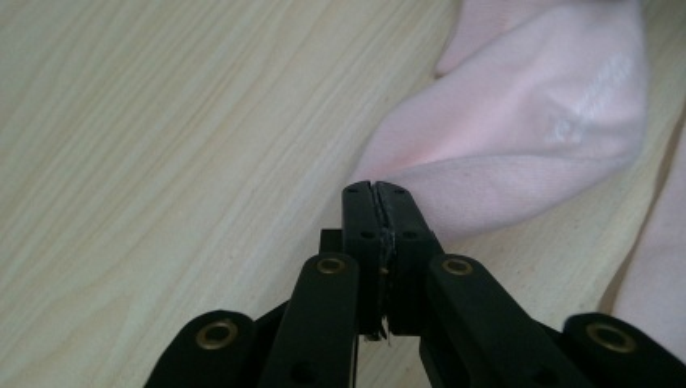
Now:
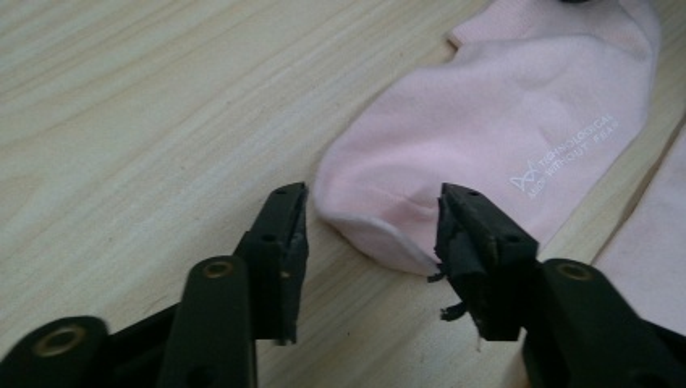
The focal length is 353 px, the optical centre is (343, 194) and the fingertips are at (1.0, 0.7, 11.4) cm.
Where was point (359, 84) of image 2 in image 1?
[358, 137]
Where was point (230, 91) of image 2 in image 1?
[251, 182]
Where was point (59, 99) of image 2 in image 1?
[128, 228]
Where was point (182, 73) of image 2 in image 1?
[210, 178]
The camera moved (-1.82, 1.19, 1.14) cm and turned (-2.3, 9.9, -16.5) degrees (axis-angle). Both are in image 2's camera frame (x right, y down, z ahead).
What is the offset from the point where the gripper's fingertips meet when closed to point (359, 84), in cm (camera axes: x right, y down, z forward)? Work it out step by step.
Same point in image 1: (358, 137)
Lens distortion: small
Without the rotation = (358, 137) rotated by (2.3, -9.9, 16.5) degrees = (315, 120)
Disparity in x = 315 − 359 = -44 px
Pixels from centre = 315 − 343 = -28 px
Depth = (focal length × move right − pixels from centre × move ahead) / disparity = (353 × (-1.82) − (-28) × 1.14) / (-44) = (-642.46 − (-31.92)) / (-44) = -610.54 / (-44) = 13.9 cm
Right of the camera = (x − centre x) × depth / focal length = (359 − 343) × 13.9 / 353 = 0.6 cm
Down from the camera = (y − centre y) × depth / focal length = (84 − 194) × 13.9 / 353 = -4.3 cm
Offset = (right, down, depth) − fingertips = (0.6, -4.3, 13.9) − (1.0, 0.7, 11.4) = (-0.4, -5.0, 2.5) cm
Between the fingers? no
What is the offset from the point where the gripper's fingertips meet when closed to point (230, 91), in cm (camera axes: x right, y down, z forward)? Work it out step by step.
Same point in image 1: (251, 182)
Lens distortion: small
Without the rotation = (251, 182) rotated by (2.3, -9.9, 16.5) degrees = (192, 130)
Disparity in y = 130 − 91 = 39 px
Pixels from centre = 130 − 194 = -64 px
Depth = (focal length × move down − pixels from centre × move ahead) / disparity = (353 × 1.19 − (-64) × 1.14) / 39 = (420.07 − (-72.96)) / 39 = 493.03 / 39 = 12.6 cm
Right of the camera = (x − centre x) × depth / focal length = (230 − 343) × 12.6 / 353 = -4.0 cm
Down from the camera = (y − centre y) × depth / focal length = (91 − 194) × 12.6 / 353 = -3.7 cm
Offset = (right, down, depth) − fingertips = (-4.0, -3.7, 12.6) − (1.0, 0.7, 11.4) = (-5.0, -4.4, 1.2) cm
Between the fingers? no
